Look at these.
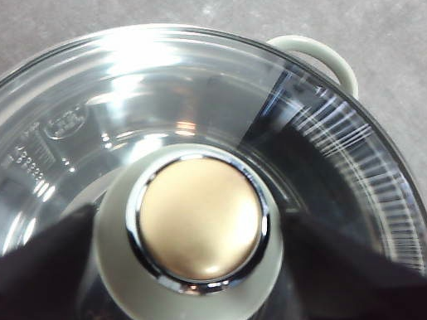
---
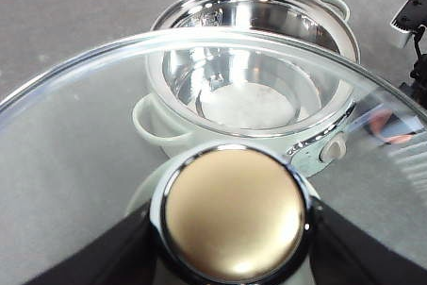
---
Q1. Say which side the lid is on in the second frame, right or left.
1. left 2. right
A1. 1

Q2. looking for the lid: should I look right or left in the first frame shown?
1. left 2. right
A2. 1

